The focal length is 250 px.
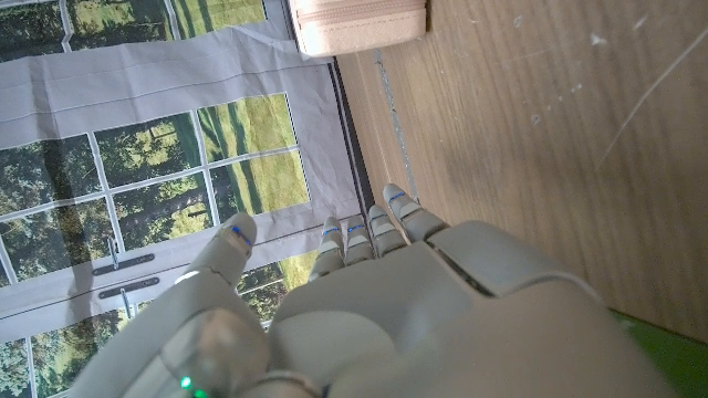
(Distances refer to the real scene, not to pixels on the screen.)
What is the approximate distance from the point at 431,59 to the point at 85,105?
26.05 inches

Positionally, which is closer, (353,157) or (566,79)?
(566,79)

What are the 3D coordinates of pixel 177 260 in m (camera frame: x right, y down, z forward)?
(-0.347, 0.104, 0.503)

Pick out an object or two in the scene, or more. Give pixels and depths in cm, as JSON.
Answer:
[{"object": "tan block", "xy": [356, 25], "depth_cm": 17.5}]

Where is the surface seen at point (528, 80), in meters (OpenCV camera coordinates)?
(0.092, -0.058, 0.126)

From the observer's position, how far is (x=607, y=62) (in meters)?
0.093

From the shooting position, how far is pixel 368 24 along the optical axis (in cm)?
17.6

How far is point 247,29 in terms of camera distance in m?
0.539

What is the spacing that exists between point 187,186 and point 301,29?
1.482 feet

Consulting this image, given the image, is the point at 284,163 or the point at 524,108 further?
the point at 284,163

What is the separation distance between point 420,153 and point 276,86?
410mm

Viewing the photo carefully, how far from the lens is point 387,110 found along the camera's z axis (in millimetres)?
333

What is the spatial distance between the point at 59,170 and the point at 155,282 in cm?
26.9

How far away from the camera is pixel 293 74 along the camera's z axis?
555mm

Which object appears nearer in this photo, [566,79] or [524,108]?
[566,79]

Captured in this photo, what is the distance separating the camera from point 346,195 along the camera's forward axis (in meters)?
0.572

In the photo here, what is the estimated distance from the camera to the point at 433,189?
0.867 feet

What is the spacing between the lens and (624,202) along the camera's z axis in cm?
10.0
